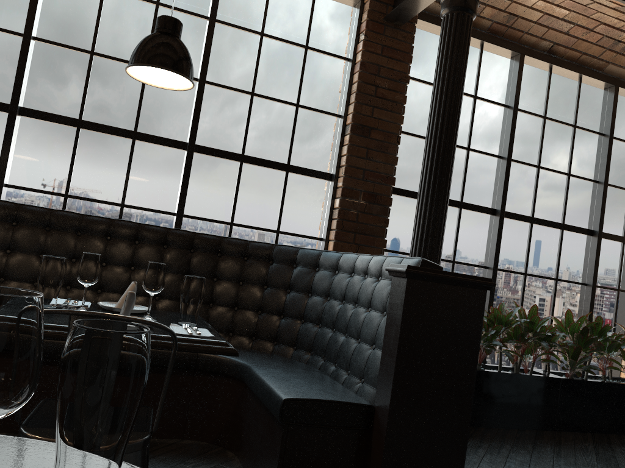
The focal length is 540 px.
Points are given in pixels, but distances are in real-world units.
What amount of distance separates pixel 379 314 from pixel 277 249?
45.4 inches

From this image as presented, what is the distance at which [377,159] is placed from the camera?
4.55 m

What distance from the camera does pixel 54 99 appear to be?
3911mm

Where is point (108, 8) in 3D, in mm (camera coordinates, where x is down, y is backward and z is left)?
(-1688, -4041, 1524)

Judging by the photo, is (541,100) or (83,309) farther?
(541,100)

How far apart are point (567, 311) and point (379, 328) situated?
313cm

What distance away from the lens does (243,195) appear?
14.3 ft

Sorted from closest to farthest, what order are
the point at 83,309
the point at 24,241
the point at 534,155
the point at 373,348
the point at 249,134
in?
the point at 83,309
the point at 373,348
the point at 24,241
the point at 249,134
the point at 534,155

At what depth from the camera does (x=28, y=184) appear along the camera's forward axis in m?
3.85

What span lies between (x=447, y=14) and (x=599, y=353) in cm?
351

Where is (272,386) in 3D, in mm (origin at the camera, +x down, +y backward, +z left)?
(712, -2532, 187)

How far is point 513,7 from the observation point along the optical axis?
4836 mm

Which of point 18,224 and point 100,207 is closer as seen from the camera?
point 18,224

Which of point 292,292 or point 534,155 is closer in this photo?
point 292,292

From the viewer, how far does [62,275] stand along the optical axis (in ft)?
7.32

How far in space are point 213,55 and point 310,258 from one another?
1905 mm

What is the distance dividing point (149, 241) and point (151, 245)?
0.03 m

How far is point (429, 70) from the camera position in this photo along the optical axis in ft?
16.3

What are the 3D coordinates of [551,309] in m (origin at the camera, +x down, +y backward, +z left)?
(0.75, -5.41, -2.39)

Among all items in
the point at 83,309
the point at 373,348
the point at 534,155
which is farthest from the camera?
the point at 534,155

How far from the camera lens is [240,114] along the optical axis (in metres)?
4.37

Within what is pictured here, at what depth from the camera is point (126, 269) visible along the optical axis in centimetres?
348

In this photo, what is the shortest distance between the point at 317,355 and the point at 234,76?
2.38 metres
